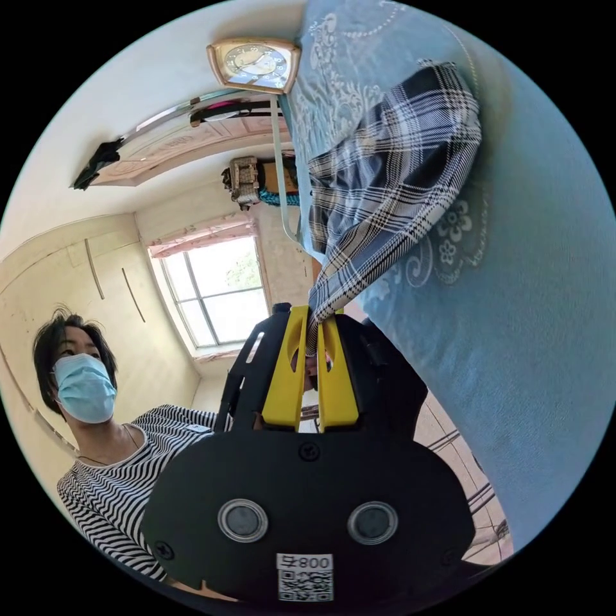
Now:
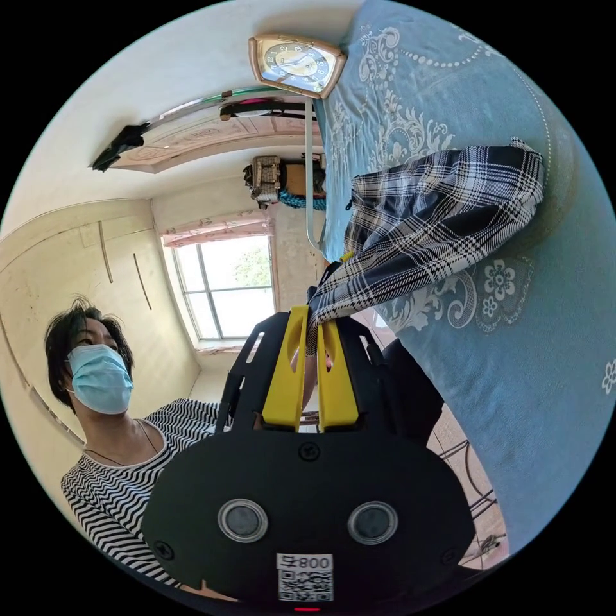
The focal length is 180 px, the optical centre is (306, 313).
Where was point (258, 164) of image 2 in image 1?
[235, 166]
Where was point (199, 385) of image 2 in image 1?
[200, 392]
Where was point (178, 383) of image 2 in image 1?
[178, 392]
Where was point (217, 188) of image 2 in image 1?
[198, 194]
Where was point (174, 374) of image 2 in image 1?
[175, 384]
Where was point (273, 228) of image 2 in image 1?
[257, 228]
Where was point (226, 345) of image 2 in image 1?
[224, 350]
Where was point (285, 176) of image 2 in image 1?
[263, 175]
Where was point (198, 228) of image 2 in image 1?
[183, 236]
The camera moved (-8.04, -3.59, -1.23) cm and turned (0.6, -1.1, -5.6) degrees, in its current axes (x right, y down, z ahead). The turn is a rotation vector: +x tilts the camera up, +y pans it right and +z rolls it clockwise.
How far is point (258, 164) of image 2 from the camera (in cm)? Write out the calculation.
In image 1: (235, 166)
Lens distortion: too large to triangulate
Estimated depth ≈ 197.6 cm
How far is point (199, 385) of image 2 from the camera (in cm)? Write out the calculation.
In image 1: (200, 392)
Lens distortion: too large to triangulate
Estimated depth ≈ 438.9 cm
